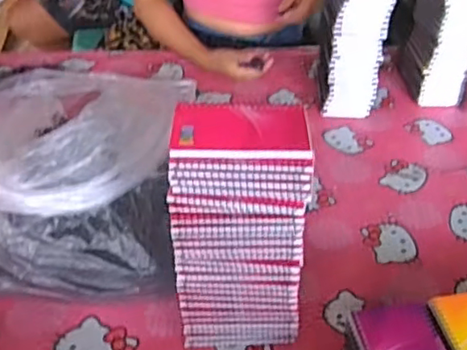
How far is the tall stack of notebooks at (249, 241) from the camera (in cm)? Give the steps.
Edge pixels: (241, 105), (237, 347)
Actual size ≈ 26.7 cm
Size in pixels = √((241 − 237)² + (347 − 105)²) = 242 px
Focal length ≈ 590 px
Distance = focal length × actual size ÷ size in pixels = 590 × 26.7 ÷ 242 = 65.1 cm
